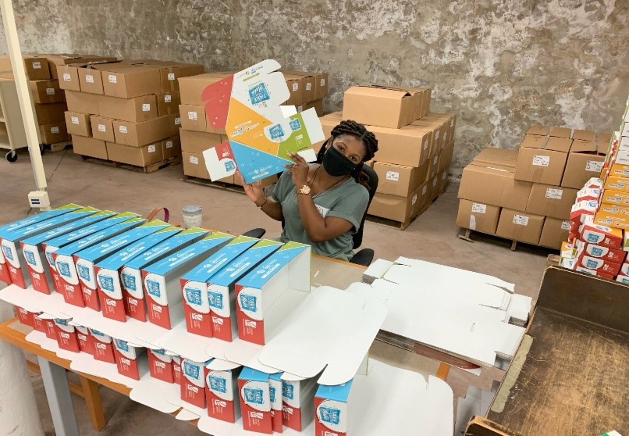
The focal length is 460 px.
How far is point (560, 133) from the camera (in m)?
3.756
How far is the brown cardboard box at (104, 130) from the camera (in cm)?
499.6
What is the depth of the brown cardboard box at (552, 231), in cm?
346.9
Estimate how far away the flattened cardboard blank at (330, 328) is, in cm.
110.6
